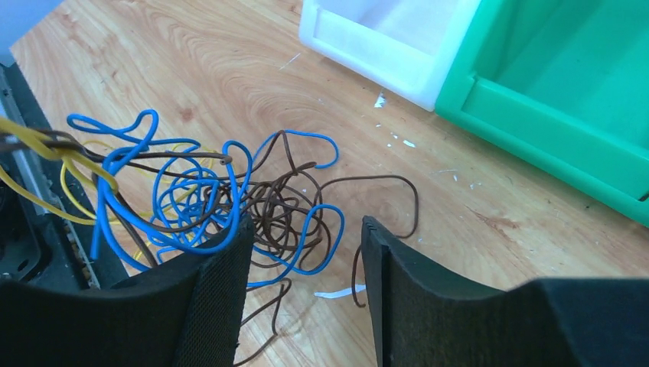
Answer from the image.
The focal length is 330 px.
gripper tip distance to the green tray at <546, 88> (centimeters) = 18.0
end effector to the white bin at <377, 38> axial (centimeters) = 12.4
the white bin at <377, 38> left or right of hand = right
